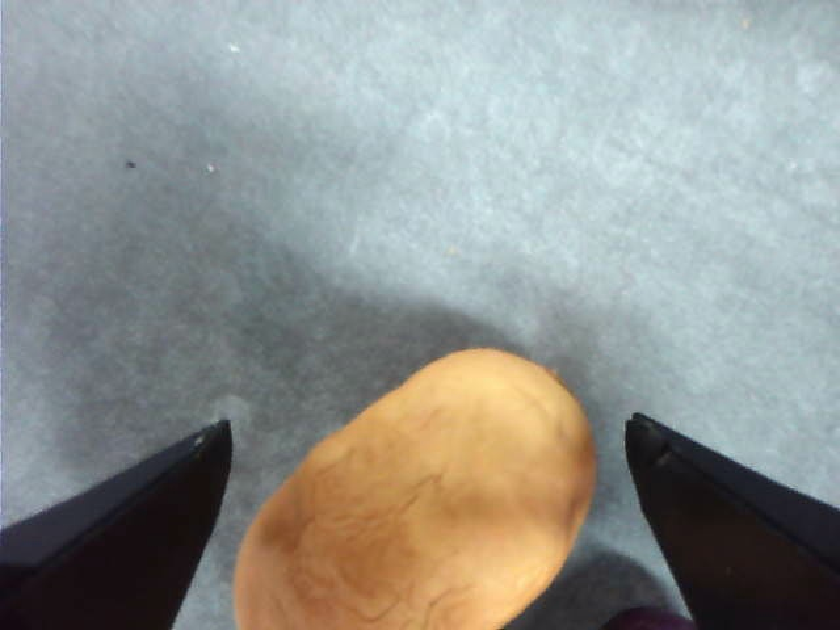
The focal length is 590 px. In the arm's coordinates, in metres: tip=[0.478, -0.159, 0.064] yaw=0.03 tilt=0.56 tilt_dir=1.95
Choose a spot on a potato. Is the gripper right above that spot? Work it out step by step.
Potato: pixel (427, 505)
Where the gripper would land: (429, 436)
Error right in the picture: about 0.003 m
Error up in the picture: about -0.013 m
Picture right, in the arm's axes = (cos(yaw), sin(yaw)) = (cos(0.03), sin(0.03)) = (1.000, 0.030)
Picture up, in the arm's axes = (-sin(yaw), cos(yaw)) = (-0.030, 1.000)
Move = error right * picture right + error up * picture up = 0.003 * (1.000, 0.030) + (-0.013) * (-0.030, 1.000) = (0.003, -0.013) m
Goal = tip + move = (0.478, -0.159) + (0.003, -0.013) = (0.481, -0.172) m
Length of the move = sqrt(0.003^2 + (-0.013)^2) = 0.013 m
Lined up (within 0.02 m)? 0.013 < 0.02, so yes
